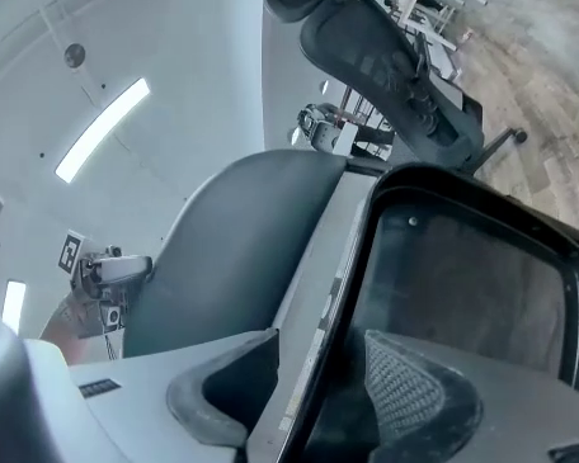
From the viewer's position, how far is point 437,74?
0.422m

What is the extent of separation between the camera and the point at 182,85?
2.381m

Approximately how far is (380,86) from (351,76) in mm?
97

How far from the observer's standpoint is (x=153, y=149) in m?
2.620

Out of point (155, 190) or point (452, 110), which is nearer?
point (452, 110)

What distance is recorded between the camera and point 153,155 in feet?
8.798

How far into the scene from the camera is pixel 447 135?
0.472 m

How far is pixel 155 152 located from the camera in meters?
2.698

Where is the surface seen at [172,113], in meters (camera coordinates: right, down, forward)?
(-1.885, -1.826, 2.560)

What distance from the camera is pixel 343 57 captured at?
0.357m

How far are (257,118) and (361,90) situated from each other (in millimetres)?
3028

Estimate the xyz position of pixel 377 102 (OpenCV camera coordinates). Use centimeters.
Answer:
(22.8, -35.5, 42.5)

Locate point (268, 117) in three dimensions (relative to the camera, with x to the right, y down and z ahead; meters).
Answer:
(-0.397, -1.941, 3.014)

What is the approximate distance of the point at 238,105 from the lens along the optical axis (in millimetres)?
2864

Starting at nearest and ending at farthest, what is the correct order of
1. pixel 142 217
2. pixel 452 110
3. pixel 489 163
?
pixel 452 110
pixel 489 163
pixel 142 217

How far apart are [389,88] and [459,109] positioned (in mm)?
263

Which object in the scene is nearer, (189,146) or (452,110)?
(452,110)

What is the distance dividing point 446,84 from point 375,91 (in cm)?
31.6

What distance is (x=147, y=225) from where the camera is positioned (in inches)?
127.63

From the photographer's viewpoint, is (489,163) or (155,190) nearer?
(489,163)

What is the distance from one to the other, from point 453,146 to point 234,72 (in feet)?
9.962

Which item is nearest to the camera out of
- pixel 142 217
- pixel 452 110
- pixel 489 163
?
pixel 452 110

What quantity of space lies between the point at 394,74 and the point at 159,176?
3.691m
